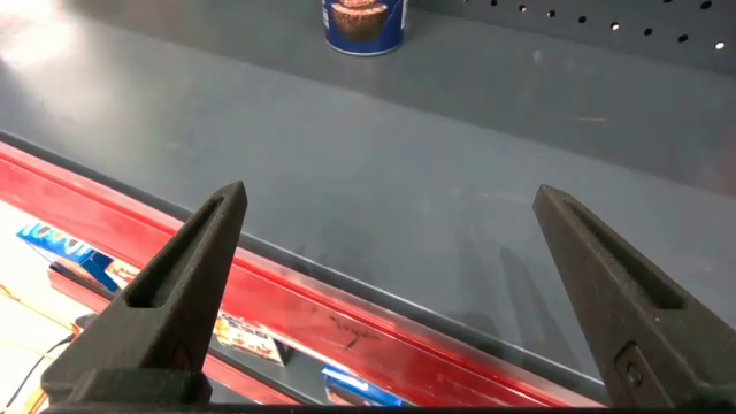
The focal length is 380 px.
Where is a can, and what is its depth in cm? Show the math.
Pixel: (363, 22)
Edge pixels: (326, 28), (404, 28)
Size in the image = 404 - 326 = 78 px
Physical size ≈ 6.2 cm
Distance from the camera = focal length × physical size / size in the image = 380 × 6.2 / 78 = 30.2 cm
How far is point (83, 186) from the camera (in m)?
0.208
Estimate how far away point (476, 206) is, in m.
0.206
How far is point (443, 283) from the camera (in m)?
0.178
